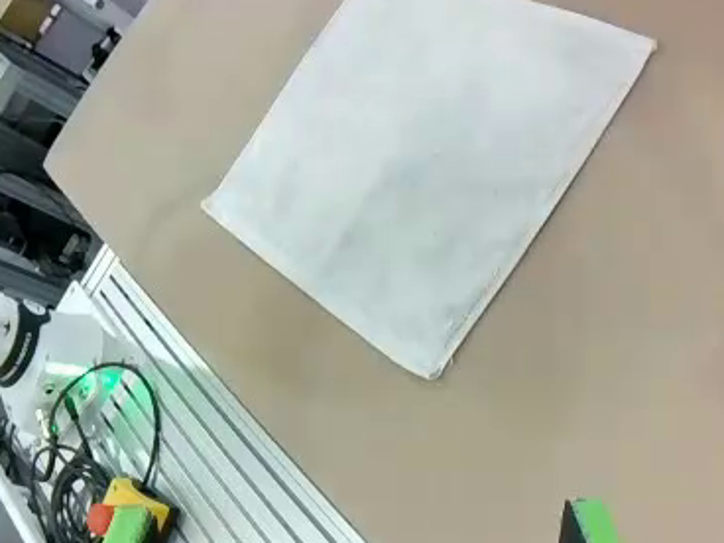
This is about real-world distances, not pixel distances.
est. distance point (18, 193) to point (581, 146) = 72.7 inches
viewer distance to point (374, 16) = 28.5 inches
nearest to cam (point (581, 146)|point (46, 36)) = point (581, 146)
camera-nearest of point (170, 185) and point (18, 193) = point (170, 185)
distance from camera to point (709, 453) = 16.5 inches
